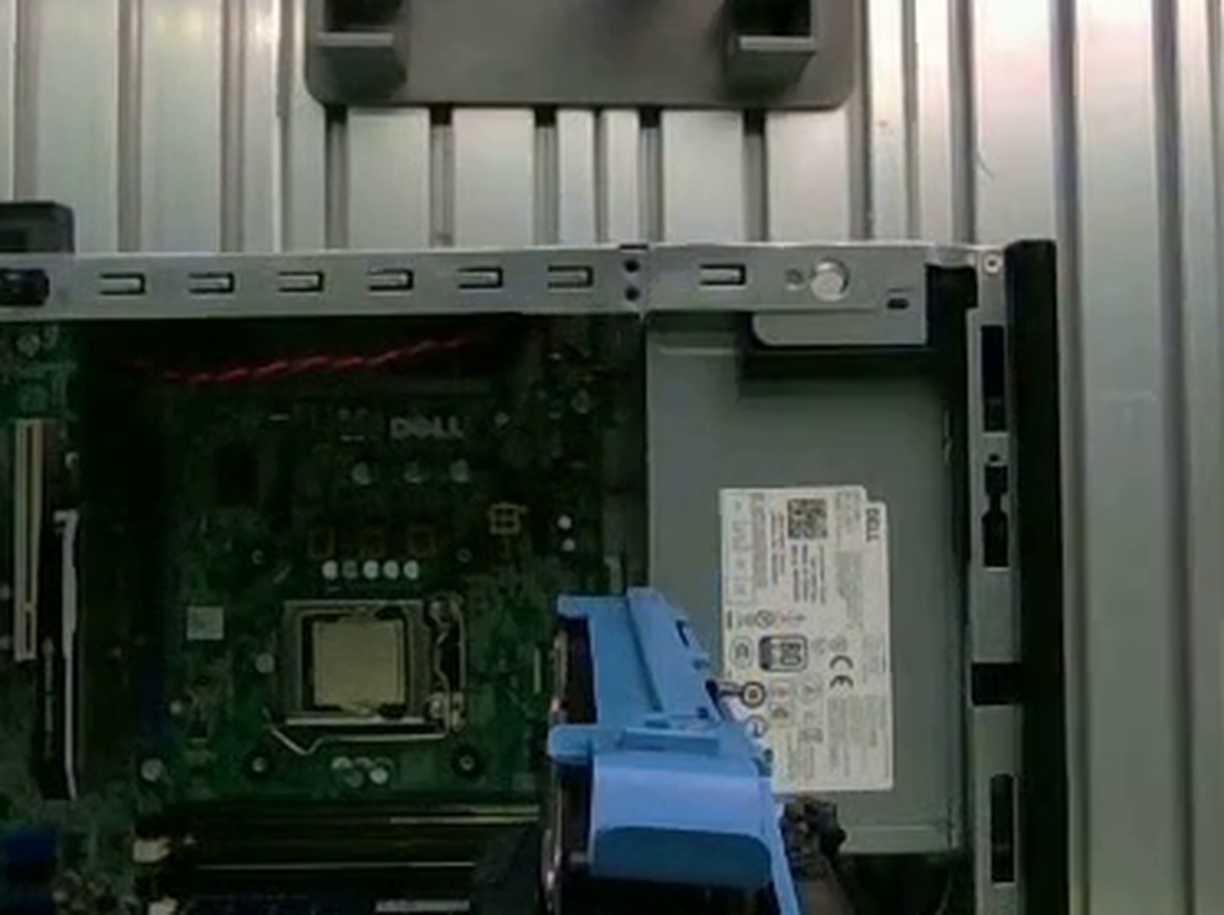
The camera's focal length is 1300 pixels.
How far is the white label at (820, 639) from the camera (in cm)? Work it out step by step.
True size ≈ 4.4 cm
Edges: (719, 643), (890, 637)
Size in the image = √((890 − 719)² + (643 − 637)²) = 171 px
Depth = focal length × true size ÷ size in the image = 1300 × 4.4 ÷ 171 = 33.5 cm
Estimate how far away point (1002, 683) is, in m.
0.322
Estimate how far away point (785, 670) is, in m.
0.331
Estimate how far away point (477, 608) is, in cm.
47.0
